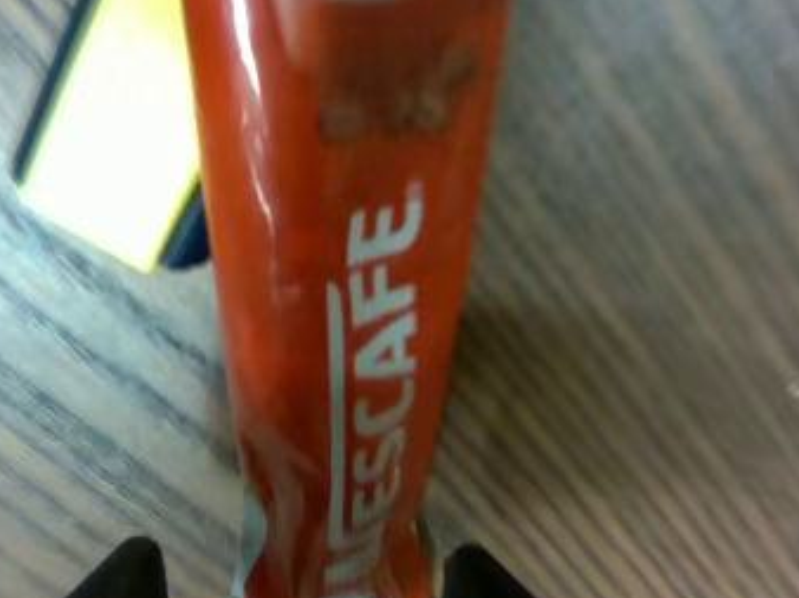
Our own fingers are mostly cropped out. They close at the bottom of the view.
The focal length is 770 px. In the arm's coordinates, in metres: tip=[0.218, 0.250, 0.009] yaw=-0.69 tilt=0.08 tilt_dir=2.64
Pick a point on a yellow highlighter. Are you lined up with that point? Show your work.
Yellow highlighter: at (107, 169)
Going straight down, the gripper lands at: (310, 580)
Offset right in the picture ≈ -0.020 m
Offset up in the picture ≈ 0.051 m
Picture right, in the arm's axes = (cos(yaw), sin(yaw)) = (cos(-0.69), sin(-0.69)) = (0.771, -0.637)
Picture up, in the arm's axes = (-sin(yaw), cos(yaw)) = (0.637, 0.771)
Move = offset right × picture right + offset up × picture up = -0.020 × (0.771, -0.637) + 0.051 × (0.637, 0.771) = (0.017, 0.052) m
Goal = tip + move = (0.218, 0.250) + (0.017, 0.052) = (0.235, 0.302) m
Distance to move = √(0.017² + 0.052²) = 0.055 m
Lined up (within 0.02 m)? 0.055 ≥ 0.02, so no
